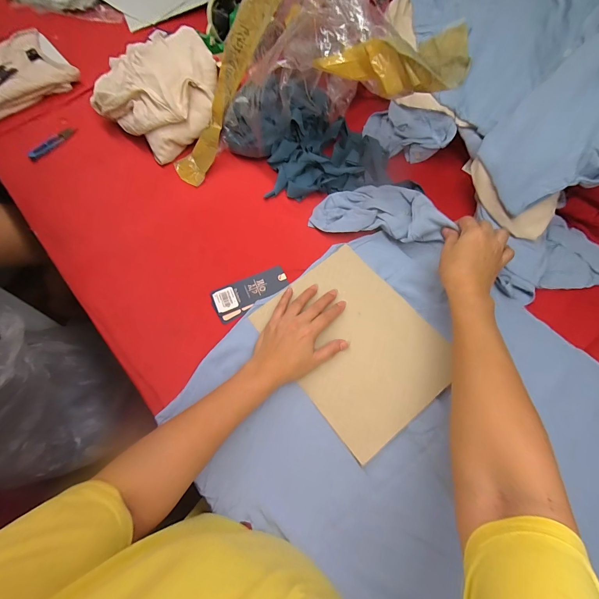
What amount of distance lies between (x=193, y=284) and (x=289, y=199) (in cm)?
22.7

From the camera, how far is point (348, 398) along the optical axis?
0.409m

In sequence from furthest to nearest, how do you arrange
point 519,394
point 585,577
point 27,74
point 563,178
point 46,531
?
1. point 27,74
2. point 563,178
3. point 519,394
4. point 46,531
5. point 585,577

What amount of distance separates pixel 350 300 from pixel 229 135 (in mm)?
380

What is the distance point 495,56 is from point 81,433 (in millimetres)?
1261

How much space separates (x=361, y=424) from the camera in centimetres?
39.6

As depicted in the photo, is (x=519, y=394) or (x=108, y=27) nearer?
(x=519, y=394)

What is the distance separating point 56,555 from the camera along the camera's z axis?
0.201m

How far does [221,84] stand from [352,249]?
1.121ft

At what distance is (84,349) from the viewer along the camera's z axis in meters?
0.856

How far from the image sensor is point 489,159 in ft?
1.498

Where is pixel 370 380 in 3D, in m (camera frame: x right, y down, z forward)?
(0.099, 0.113, 0.414)

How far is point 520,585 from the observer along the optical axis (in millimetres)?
186

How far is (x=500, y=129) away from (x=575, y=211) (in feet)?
0.620

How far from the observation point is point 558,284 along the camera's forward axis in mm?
464

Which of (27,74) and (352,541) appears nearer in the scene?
(352,541)

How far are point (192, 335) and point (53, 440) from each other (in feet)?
2.087

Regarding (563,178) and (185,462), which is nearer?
(185,462)

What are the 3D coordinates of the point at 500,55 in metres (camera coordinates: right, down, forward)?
(0.307, -0.374, 0.452)

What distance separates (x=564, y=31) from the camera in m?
0.453

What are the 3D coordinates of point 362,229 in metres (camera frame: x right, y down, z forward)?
(0.104, -0.116, 0.487)

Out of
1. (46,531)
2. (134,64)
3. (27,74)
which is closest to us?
(46,531)

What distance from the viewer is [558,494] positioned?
22.9 cm
